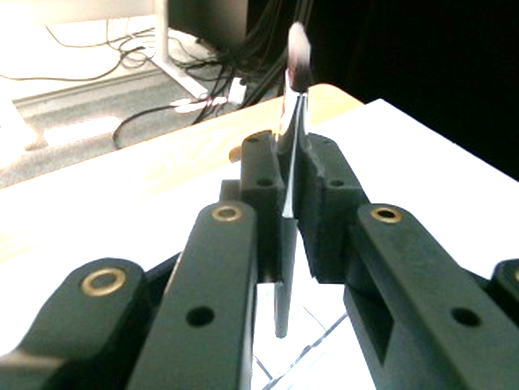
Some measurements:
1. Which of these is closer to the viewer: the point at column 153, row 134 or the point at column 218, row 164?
The point at column 218, row 164
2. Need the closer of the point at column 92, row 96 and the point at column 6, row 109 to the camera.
The point at column 6, row 109
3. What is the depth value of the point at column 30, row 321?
Approximately 0.23 m
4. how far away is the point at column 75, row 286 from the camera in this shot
Approximately 0.06 m
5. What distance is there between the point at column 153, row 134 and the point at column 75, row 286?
Approximately 1.47 m
